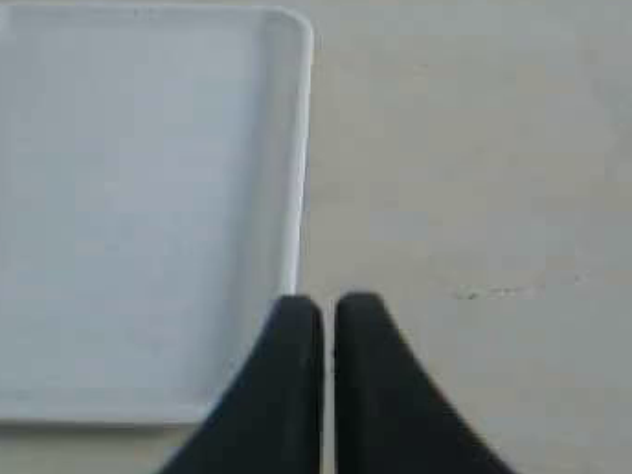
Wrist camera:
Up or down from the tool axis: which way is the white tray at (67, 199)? down
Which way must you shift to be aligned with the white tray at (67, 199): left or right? left
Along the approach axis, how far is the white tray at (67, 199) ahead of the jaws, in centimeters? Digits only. 24.5
